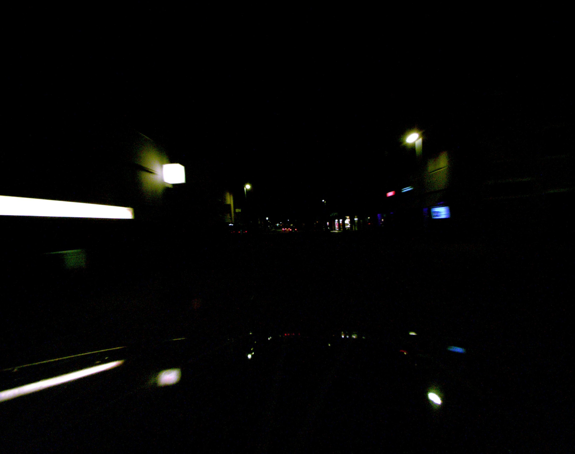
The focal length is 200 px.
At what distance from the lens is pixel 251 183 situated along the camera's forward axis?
4647 centimetres

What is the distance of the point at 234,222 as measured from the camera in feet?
74.8

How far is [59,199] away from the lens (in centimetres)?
201

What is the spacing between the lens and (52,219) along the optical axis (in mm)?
4837

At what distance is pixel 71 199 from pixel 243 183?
29900 mm

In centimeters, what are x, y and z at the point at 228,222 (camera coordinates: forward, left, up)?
(1955, 585, 64)

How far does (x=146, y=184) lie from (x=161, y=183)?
975mm

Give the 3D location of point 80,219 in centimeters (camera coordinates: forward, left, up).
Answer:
(546, 564, 27)

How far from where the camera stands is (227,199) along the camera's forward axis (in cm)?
1971

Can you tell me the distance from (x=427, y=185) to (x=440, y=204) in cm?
156

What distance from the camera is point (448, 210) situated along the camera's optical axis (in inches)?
445

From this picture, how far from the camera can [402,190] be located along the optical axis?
15663 millimetres

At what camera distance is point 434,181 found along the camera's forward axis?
12343mm

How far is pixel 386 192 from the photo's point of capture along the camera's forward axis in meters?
18.8

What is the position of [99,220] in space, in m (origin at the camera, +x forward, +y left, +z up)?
(6.03, 5.64, 0.27)
